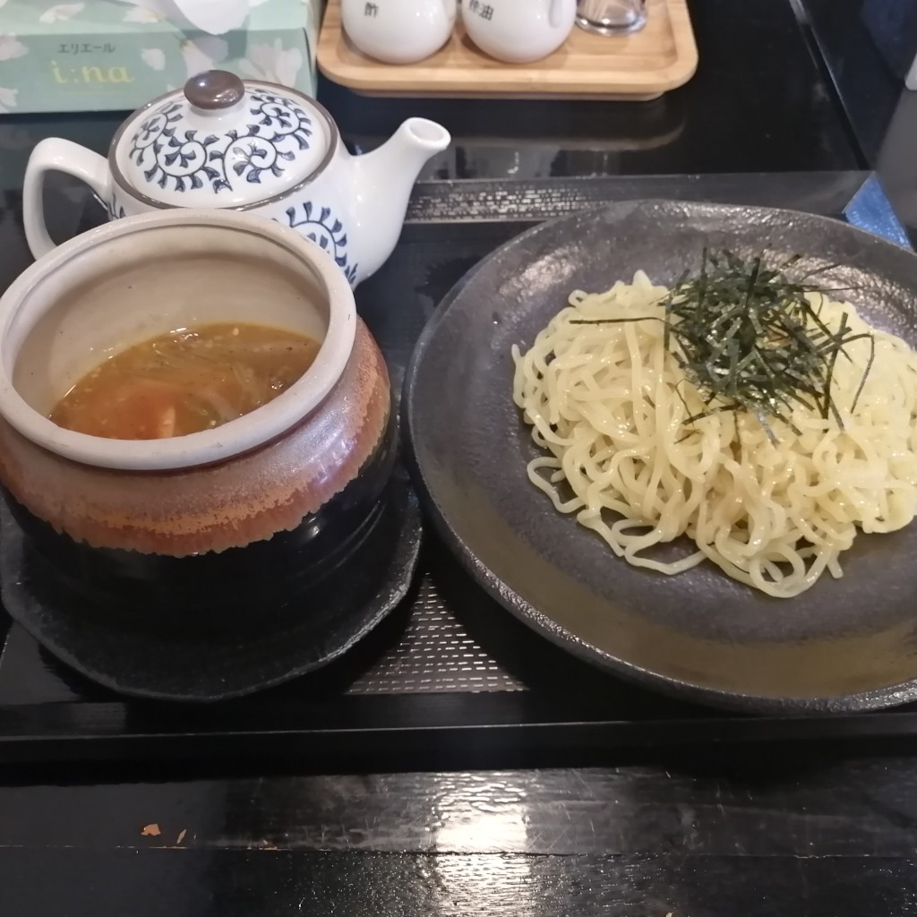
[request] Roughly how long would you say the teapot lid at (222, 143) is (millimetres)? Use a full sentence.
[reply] Tip to tip, the teapot lid at (222, 143) measures about 89 mm.
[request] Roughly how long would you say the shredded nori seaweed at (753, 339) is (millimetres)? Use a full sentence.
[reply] Tip to tip, the shredded nori seaweed at (753, 339) measures about 117 mm.
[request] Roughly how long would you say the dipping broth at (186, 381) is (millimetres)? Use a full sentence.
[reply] Tip to tip, the dipping broth at (186, 381) measures about 97 mm.
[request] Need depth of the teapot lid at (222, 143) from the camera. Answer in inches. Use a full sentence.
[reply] The teapot lid at (222, 143) is at a depth of 19.9 in.
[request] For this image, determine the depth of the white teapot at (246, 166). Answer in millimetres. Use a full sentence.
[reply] The white teapot at (246, 166) sits 503 mm from the camera.
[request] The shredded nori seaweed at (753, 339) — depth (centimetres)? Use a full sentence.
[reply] The distance from the camera to the shredded nori seaweed at (753, 339) is 50.5 cm.
